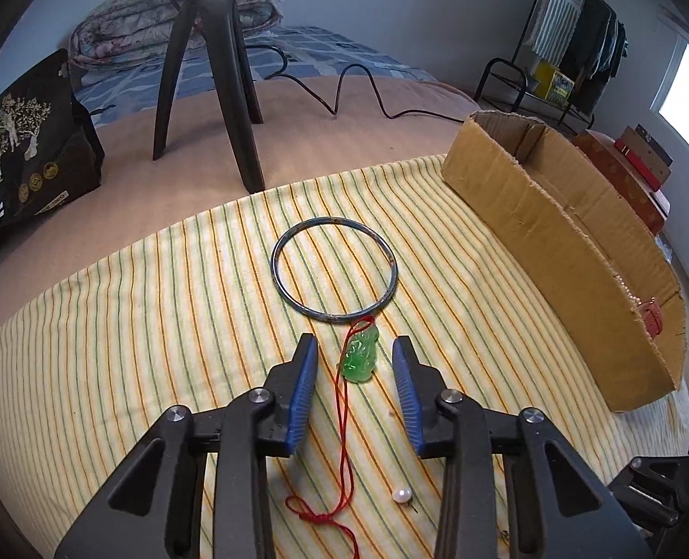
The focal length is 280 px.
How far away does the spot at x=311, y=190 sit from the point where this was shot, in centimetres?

18.5 centimetres.

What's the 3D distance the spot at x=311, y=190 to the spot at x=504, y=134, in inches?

7.7 inches.

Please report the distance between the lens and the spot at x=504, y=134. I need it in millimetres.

211 millimetres.

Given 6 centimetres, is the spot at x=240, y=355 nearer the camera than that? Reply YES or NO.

NO.

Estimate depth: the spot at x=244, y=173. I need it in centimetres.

18.6 centimetres.

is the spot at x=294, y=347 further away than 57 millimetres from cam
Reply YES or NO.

YES.

